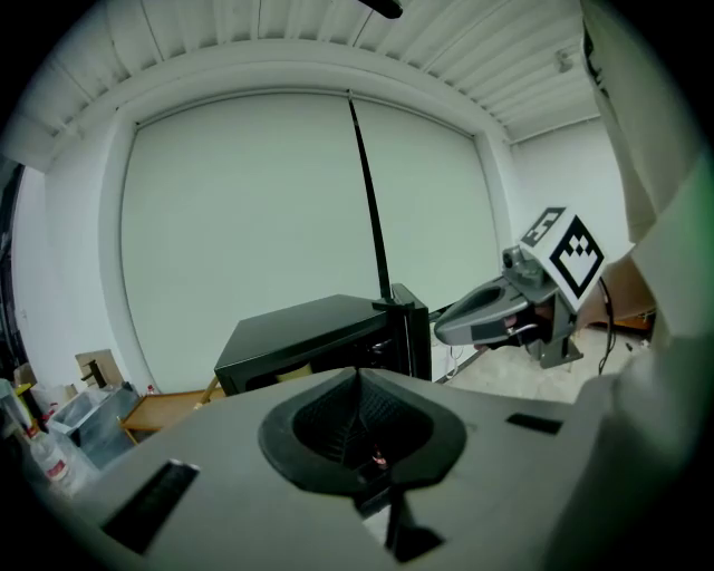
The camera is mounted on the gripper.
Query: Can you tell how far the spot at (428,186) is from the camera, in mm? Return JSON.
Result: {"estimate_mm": 1308}
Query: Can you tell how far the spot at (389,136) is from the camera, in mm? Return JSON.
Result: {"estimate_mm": 1133}
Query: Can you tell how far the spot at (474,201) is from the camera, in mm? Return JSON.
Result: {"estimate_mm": 1580}
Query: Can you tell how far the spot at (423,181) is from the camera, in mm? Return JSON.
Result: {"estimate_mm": 1281}
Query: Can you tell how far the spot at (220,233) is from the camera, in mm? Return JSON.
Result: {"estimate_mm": 794}
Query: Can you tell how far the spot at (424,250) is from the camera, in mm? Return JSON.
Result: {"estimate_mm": 1329}
